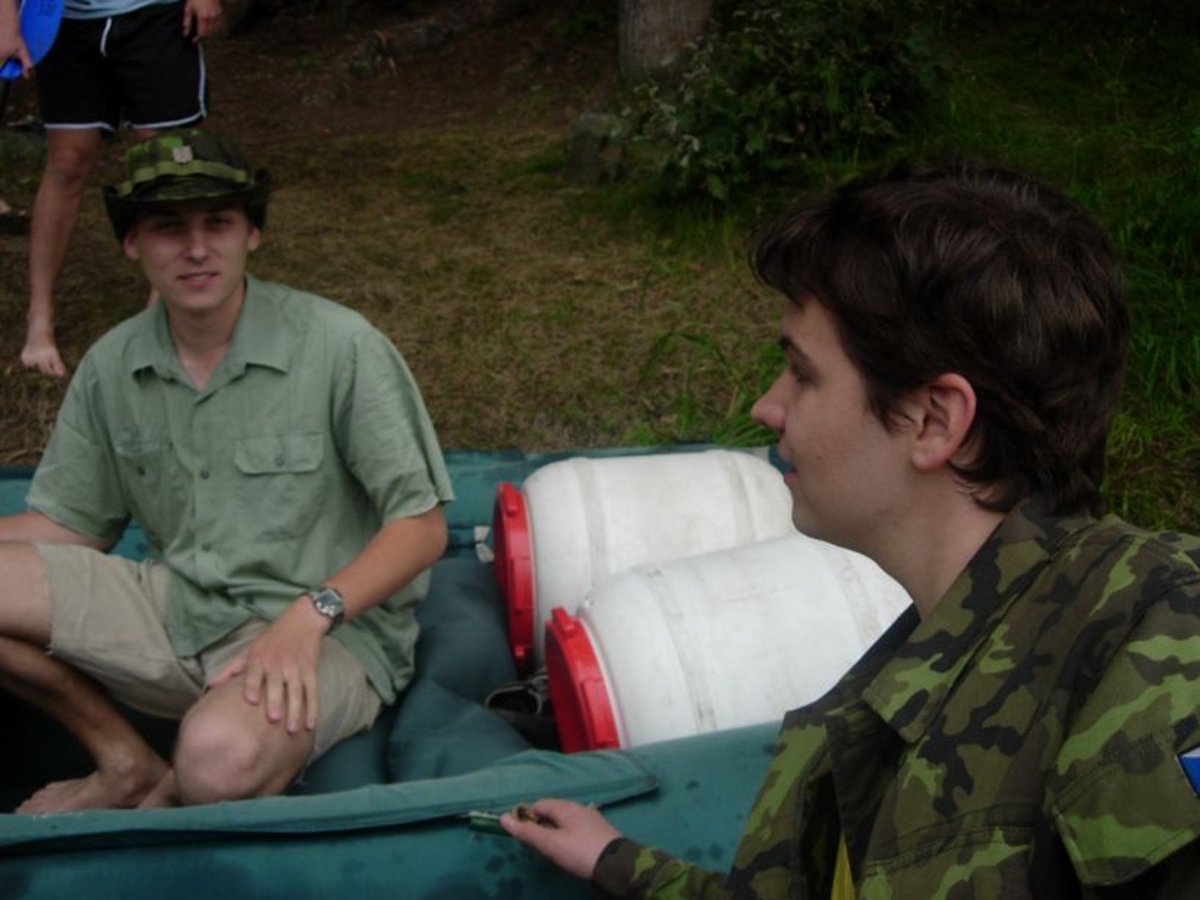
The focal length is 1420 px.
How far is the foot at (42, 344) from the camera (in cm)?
368.0
